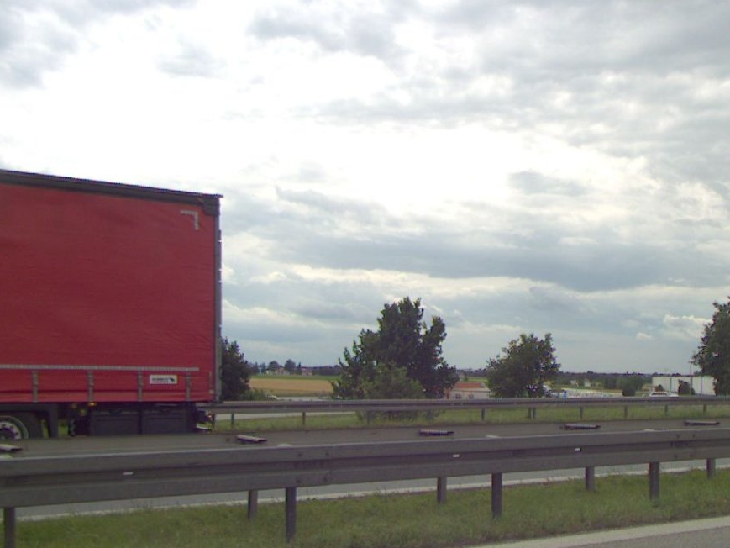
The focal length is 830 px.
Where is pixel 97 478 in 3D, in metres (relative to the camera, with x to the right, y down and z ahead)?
(-1.76, 1.30, 5.48)

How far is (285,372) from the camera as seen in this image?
13.2 meters

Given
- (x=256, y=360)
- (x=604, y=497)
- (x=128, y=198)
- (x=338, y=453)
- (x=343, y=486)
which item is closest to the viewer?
(x=338, y=453)

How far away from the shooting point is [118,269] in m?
12.3

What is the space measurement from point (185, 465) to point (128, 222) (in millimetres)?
7252

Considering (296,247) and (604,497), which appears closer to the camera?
(604,497)

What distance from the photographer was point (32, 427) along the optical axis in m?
7.02

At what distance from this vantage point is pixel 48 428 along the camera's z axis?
7.10 metres

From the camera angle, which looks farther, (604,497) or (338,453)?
(604,497)

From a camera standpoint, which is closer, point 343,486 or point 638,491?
point 638,491

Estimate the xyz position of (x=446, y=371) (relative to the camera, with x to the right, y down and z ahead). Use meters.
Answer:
(5.75, 6.60, 57.39)

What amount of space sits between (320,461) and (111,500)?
2.32 metres

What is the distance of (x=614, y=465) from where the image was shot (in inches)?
384

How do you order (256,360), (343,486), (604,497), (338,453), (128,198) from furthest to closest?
1. (256,360)
2. (128,198)
3. (343,486)
4. (604,497)
5. (338,453)

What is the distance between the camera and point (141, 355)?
12.3 metres

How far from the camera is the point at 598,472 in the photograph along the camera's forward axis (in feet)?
31.2

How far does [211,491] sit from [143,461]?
286 cm

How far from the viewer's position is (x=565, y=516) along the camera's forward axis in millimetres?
6771

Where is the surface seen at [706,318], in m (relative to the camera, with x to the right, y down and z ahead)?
(24.60, 2.98, 58.04)

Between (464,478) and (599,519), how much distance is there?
2.37m

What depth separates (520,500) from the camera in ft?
23.8

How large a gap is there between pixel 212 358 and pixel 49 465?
734cm

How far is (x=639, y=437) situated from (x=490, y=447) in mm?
1803
